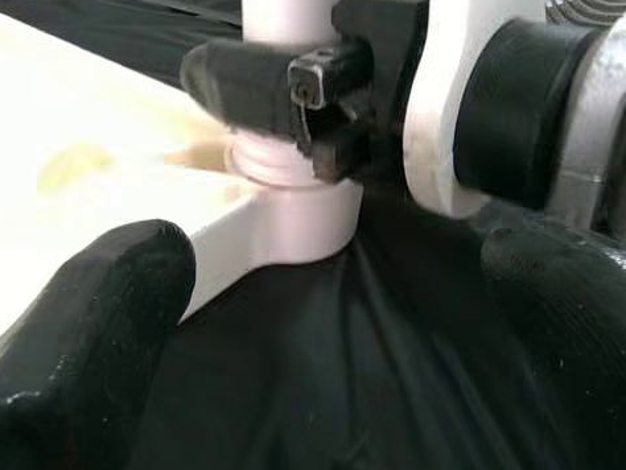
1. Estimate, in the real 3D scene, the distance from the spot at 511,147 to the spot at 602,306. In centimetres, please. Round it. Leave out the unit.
5
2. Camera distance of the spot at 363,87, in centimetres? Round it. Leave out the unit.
13
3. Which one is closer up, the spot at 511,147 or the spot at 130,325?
spot at 130,325
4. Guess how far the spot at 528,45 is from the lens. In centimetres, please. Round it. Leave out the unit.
11
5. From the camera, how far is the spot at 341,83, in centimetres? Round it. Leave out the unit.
12
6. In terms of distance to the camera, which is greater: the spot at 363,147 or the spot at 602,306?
spot at 363,147
